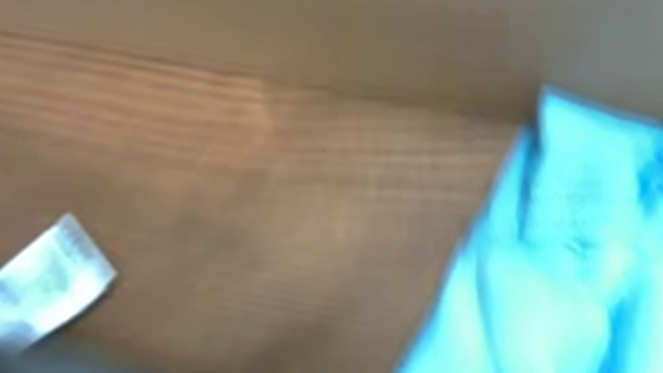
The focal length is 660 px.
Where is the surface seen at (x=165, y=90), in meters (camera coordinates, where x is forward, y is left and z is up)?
(0.339, 0.077, 0.046)

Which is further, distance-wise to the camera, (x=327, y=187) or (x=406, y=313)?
(x=327, y=187)

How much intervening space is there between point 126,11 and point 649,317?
25.1cm

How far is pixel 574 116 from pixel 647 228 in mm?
59

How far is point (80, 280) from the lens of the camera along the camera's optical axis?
0.976 feet

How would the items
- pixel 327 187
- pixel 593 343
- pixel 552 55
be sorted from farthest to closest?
pixel 327 187
pixel 593 343
pixel 552 55

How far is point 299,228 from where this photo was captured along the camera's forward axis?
30.3 cm

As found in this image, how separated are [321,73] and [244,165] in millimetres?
56

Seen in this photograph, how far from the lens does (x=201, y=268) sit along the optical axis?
30.5 centimetres

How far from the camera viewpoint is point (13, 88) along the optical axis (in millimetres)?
355

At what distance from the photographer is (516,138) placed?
0.972ft

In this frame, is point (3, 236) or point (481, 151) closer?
point (481, 151)

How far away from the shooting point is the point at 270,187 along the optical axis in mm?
312

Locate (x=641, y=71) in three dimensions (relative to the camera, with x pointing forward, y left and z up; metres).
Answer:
(0.224, -0.111, 0.042)

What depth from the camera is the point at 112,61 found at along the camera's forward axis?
13.71 inches

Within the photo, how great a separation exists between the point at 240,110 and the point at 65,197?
0.288ft

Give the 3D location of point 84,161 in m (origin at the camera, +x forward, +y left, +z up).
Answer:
(0.334, 0.112, 0.011)

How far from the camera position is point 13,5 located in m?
0.316

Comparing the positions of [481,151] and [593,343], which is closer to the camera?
[593,343]

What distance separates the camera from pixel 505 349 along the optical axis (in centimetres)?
26.6

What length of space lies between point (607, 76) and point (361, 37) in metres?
0.094

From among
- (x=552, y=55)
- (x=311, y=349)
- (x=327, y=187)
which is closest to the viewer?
(x=552, y=55)

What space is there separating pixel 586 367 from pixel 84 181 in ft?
0.792
